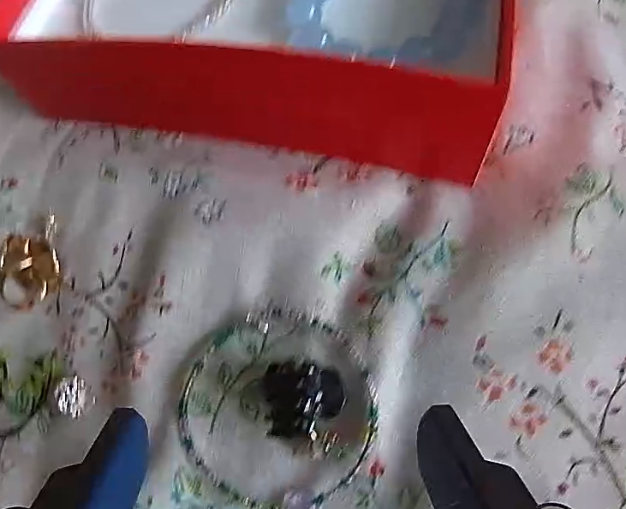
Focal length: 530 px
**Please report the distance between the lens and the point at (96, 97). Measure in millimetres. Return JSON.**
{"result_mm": 174}

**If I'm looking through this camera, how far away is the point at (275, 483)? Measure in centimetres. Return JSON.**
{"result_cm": 14.8}

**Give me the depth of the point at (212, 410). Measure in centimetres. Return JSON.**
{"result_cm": 15.7}

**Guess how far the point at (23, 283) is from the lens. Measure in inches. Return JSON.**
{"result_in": 6.9}

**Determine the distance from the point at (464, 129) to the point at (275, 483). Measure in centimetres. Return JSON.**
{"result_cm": 11.7}

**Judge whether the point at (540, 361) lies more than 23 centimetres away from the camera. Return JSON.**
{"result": false}

